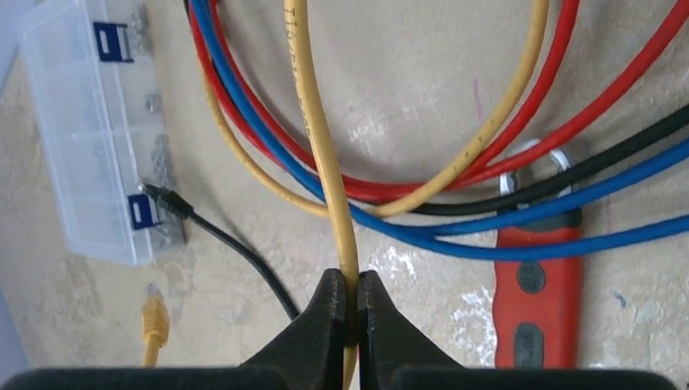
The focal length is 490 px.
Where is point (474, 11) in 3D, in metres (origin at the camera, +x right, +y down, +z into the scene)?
(0.056, -0.078, 0.212)

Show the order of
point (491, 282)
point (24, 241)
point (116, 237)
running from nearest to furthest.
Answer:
point (491, 282)
point (116, 237)
point (24, 241)

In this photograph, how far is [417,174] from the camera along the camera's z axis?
24.4 centimetres

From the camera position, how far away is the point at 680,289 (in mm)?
177

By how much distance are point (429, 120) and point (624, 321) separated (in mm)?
122

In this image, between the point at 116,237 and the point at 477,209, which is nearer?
the point at 477,209

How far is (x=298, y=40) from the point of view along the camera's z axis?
0.421 ft

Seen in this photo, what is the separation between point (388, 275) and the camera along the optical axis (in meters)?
0.268

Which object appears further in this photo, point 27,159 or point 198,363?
point 27,159

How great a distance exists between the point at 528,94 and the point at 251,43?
0.175 meters

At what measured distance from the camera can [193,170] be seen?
1.220 ft

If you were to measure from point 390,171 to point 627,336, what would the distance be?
0.131m

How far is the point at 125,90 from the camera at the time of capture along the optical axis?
0.358 m

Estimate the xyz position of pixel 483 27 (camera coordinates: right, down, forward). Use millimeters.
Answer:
(59, -71, 210)

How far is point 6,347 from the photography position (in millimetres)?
815

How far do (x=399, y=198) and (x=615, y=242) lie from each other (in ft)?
0.300

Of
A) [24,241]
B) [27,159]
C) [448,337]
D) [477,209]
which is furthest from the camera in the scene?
[24,241]

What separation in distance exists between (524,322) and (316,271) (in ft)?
0.451

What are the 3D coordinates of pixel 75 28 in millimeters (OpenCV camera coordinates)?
(-188, -116, 353)

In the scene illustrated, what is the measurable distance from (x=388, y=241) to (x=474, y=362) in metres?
0.076

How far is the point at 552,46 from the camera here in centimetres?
17.8

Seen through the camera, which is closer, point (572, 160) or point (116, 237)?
point (572, 160)

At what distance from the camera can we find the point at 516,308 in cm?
20.5
